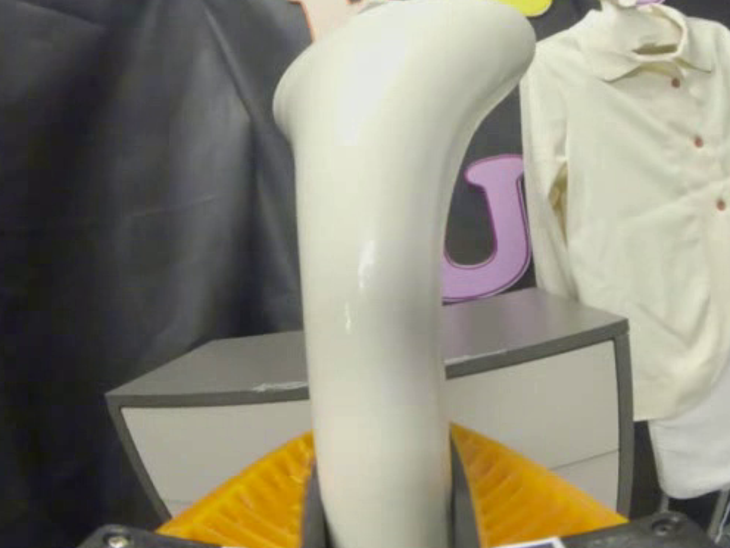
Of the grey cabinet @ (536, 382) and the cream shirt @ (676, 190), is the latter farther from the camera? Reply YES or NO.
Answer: YES
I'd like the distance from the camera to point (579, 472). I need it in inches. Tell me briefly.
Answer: Around 15.9 inches.
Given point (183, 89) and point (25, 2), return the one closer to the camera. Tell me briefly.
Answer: Point (25, 2), it seems.
